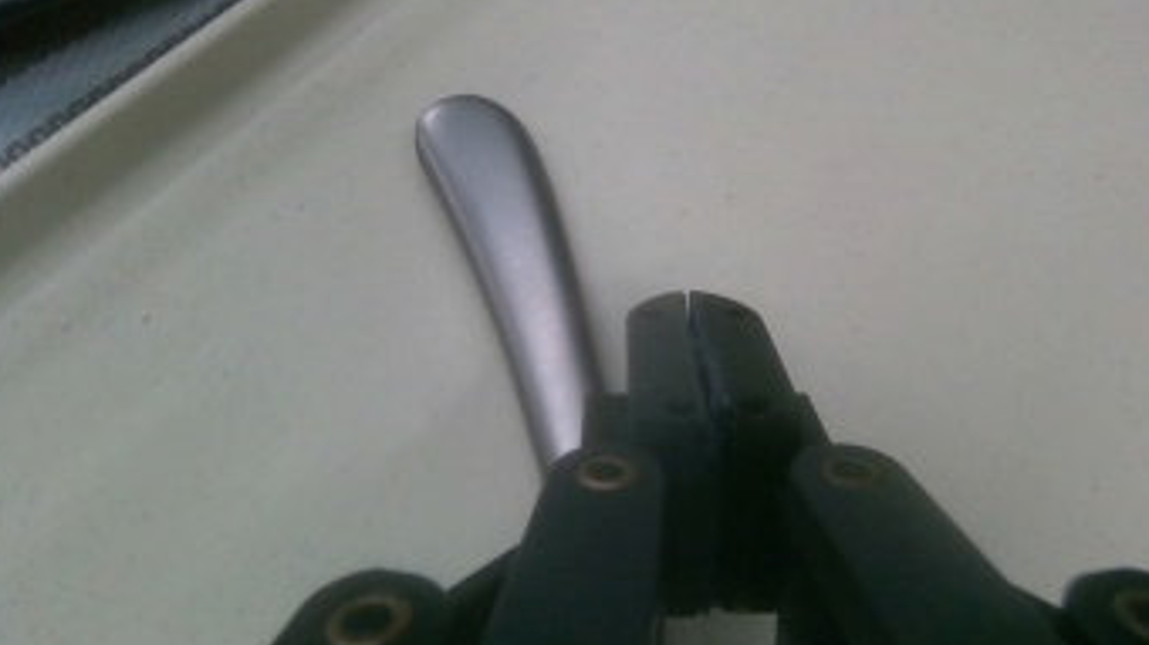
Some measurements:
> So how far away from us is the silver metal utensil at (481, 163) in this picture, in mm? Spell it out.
One hundred twenty-one millimetres.
